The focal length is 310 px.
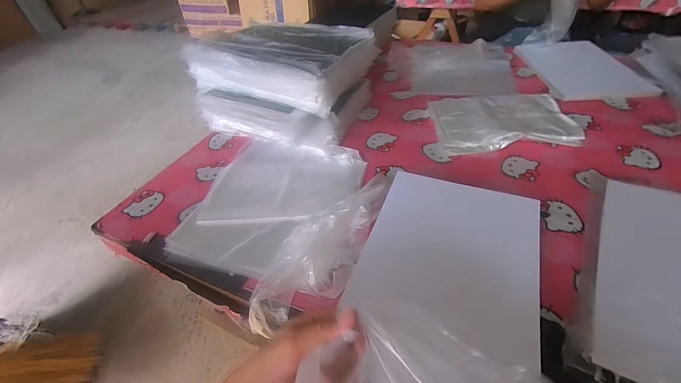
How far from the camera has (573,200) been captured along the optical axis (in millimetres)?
615

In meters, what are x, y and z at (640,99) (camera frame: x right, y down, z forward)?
(0.838, -0.258, 0.877)

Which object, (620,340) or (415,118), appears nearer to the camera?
(620,340)

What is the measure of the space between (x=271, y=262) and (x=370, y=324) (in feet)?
1.036

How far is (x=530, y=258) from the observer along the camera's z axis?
47.0 centimetres

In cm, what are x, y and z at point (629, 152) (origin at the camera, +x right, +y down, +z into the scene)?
(65.8, -8.9, 71.5)

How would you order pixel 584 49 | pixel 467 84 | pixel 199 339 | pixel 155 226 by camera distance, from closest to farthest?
pixel 155 226 → pixel 467 84 → pixel 584 49 → pixel 199 339

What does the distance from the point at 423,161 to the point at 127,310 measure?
163.1 cm

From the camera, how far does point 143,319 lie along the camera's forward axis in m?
1.507

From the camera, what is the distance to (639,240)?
1.632 feet

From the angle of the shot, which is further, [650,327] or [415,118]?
[415,118]

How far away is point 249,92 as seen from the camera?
763 millimetres

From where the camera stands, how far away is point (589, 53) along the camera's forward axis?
1.148 metres

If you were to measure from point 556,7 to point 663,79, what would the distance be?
39.6 cm

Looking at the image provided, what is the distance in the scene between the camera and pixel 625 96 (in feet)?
2.947

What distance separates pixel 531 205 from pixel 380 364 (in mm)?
419

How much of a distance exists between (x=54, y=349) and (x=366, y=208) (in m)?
1.285

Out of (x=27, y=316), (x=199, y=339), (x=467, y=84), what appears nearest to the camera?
(x=467, y=84)

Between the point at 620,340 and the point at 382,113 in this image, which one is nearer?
the point at 620,340

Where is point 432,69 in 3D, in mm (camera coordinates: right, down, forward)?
(320, -423, 1088)

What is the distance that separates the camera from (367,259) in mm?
495

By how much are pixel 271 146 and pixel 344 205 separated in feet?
1.150

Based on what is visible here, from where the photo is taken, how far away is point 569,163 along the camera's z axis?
0.701m
